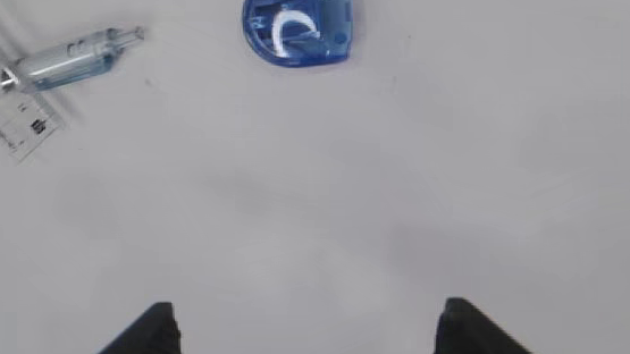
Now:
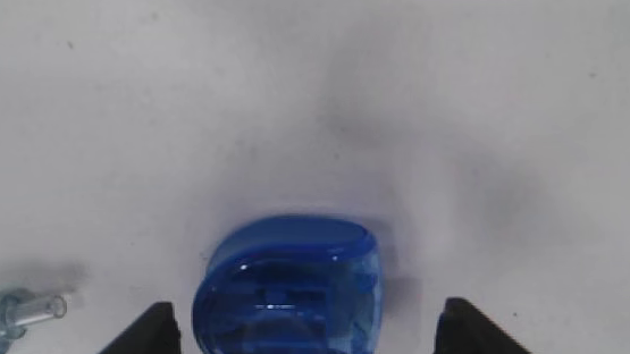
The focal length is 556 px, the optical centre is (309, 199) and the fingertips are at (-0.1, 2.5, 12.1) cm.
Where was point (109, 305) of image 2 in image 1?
[178, 38]
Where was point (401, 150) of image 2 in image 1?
out of view
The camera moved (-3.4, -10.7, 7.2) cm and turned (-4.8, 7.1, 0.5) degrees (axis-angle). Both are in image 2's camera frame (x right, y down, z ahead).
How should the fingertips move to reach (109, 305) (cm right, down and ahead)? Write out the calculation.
In image 1: (178, 38)
Lens distortion: small
Without the rotation = (178, 38) rotated by (4.8, -7.1, -0.5) degrees = (96, -20)
Disparity in y = -20 - 305 = -325 px
Pixels from centre = -20 - 199 = -219 px
Depth = (focal length * move down - pixels from centre * move ahead) / disparity = (556 * (-10.7) - (-219) * 7.2) / (-325) = (-5949.2 - (-1576.8)) / (-325) = -4372.4 / (-325) = 13.5 cm
Right of the camera = (x - centre x) * depth / focal length = (109 - 309) * 13.5 / 556 = -4.9 cm
Down from the camera = (y - centre y) * depth / focal length = (305 - 199) * 13.5 / 556 = 2.6 cm
Offset = (right, down, depth) - fingertips = (-4.9, 2.6, 13.5) - (-0.1, 2.5, 12.1) = (-4.8, 0.1, 1.4) cm
Between the fingers? maybe
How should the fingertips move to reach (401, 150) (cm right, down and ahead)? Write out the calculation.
In image 1: out of view, so can't triangulate
Depth by eye ~ 12.2 cm
Right of the camera = (x - centre x) * depth / focal length = (401 - 309) * 12.2 / 556 = 2.0 cm
Down from the camera = (y - centre y) * depth / focal length = (150 - 199) * 12.2 / 556 = -1.1 cm
Offset = (right, down, depth) - fingertips = (2.0, -1.1, 12.2) - (-0.1, 2.5, 12.1) = (2.1, -3.6, 0.1) cm
Between the fingers? no
